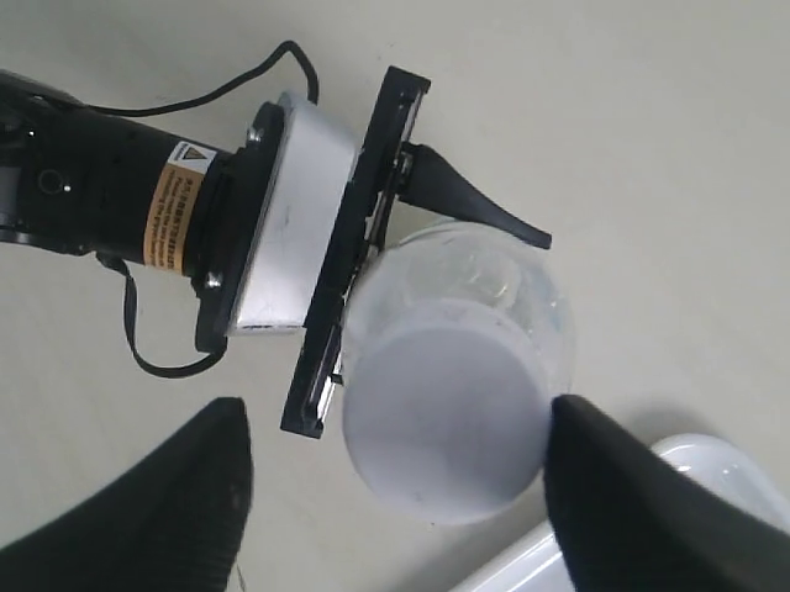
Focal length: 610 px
gripper aim correction toward the label near x=188, y=165:
left 8 cm, up 3 cm
end effector to the label near x=188, y=165 axial:
14 cm
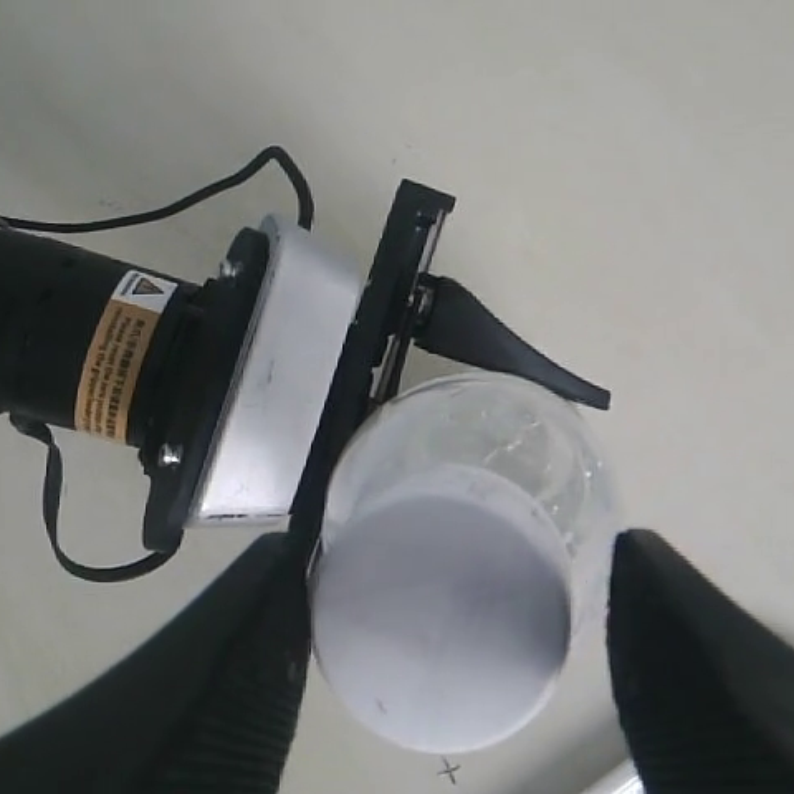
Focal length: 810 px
gripper aim correction toward the label near x=129, y=318:
left 10 cm, up 0 cm
end effector to the label near x=129, y=318 axial:
13 cm
